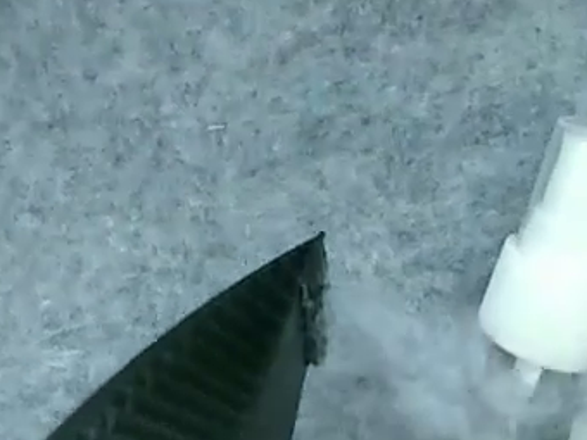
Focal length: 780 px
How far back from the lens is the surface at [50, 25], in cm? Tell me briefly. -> The distance between the lens and the surface at [50, 25] is 15.2 centimetres.
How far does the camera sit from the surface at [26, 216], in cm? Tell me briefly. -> The range from the camera to the surface at [26, 216] is 16.8 centimetres.
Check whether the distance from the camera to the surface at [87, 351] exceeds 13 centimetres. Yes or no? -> yes
